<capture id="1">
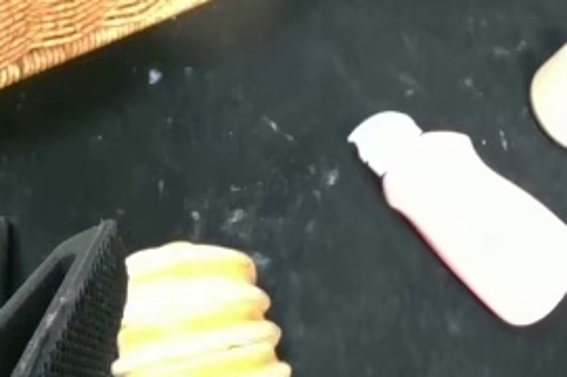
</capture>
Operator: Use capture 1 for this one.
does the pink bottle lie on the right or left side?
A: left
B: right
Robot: B
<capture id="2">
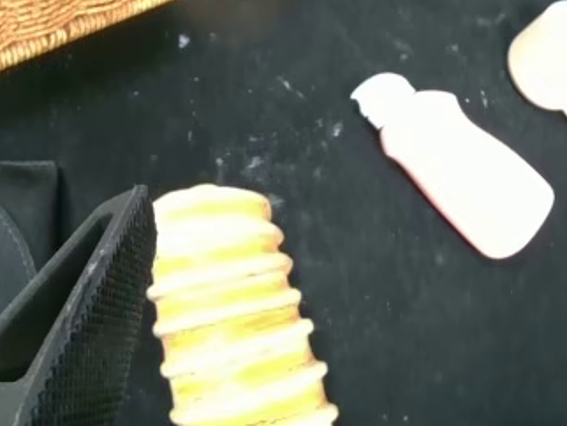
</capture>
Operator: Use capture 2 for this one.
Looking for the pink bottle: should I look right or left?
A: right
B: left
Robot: A
